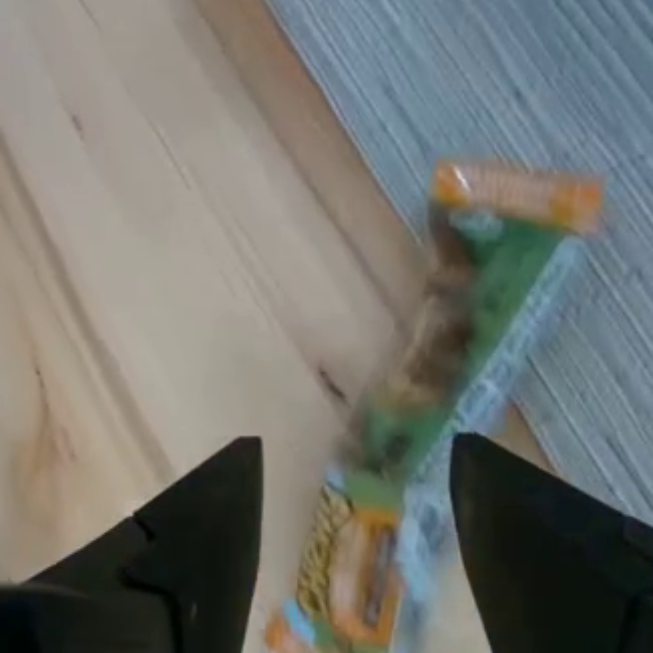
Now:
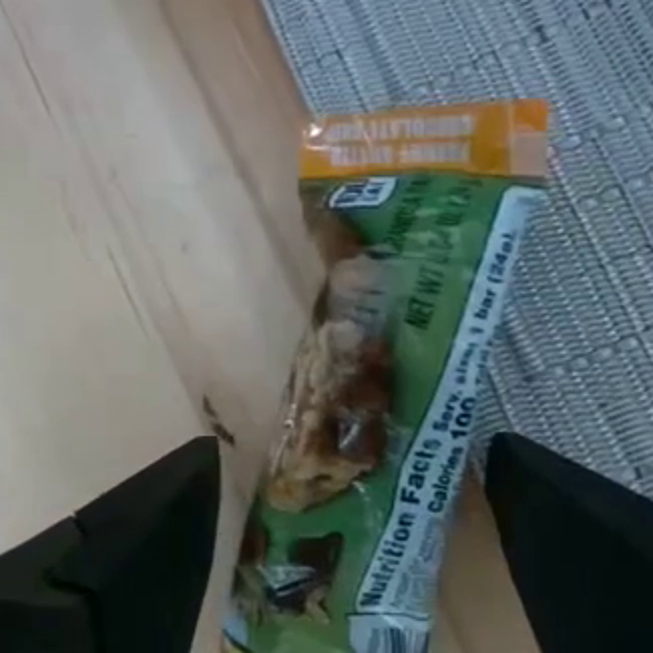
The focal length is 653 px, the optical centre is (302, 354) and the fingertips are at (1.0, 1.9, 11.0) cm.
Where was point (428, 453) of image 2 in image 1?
[479, 393]
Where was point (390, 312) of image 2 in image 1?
[473, 299]
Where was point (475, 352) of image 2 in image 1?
[522, 334]
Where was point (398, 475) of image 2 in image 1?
[457, 401]
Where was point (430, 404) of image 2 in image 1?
[487, 360]
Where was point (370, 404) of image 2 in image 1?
[447, 359]
